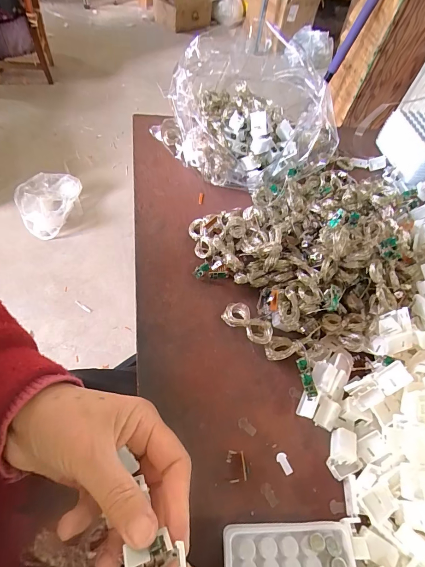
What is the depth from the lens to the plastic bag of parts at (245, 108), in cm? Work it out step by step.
Edges: (151, 129), (337, 129)
Physical size parallel to the image plane ≈ 26.5 cm
Apparent size = 337 - 151 = 186 px
Focal length ≈ 320 px
Distance = focal length · physical size / apparent size = 320 · 26.5 / 186 = 45.6 cm
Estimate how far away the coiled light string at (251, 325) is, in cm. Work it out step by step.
Edges: (226, 307), (271, 338)
Physical size parallel to the image plane ≈ 5.9 cm
Apparent size = √((271 - 226)² + (338 - 307)²) = 55 px
Distance = focal length · physical size / apparent size = 320 · 5.9 / 55 = 34.3 cm
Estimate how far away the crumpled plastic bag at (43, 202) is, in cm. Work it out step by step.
Edges: (13, 199), (79, 199)
Physical size parallel to the image plane ≈ 26.7 cm
Apparent size = 79 - 13 = 66 px
Distance = focal length · physical size / apparent size = 320 · 26.7 / 66 = 129.5 cm
